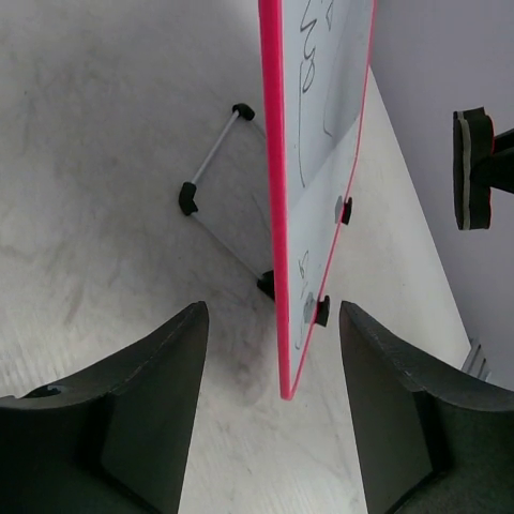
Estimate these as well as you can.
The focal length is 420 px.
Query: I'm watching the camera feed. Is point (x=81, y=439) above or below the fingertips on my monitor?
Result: below
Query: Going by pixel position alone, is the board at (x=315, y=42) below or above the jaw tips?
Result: above
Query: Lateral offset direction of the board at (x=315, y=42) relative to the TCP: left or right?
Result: right
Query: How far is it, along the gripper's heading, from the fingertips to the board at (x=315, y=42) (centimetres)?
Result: 10.9cm
